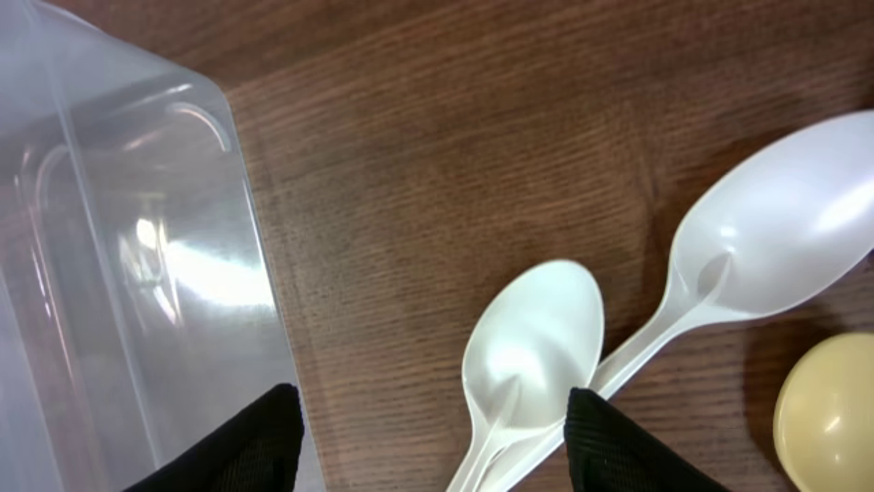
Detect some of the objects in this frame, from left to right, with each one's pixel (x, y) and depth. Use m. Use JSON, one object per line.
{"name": "clear plastic container", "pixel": [138, 312], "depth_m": 0.179}
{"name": "white plastic spoon", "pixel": [540, 338], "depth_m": 0.133}
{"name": "white plastic spoon", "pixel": [794, 217], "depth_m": 0.113}
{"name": "yellow round object", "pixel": [824, 418], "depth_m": 0.112}

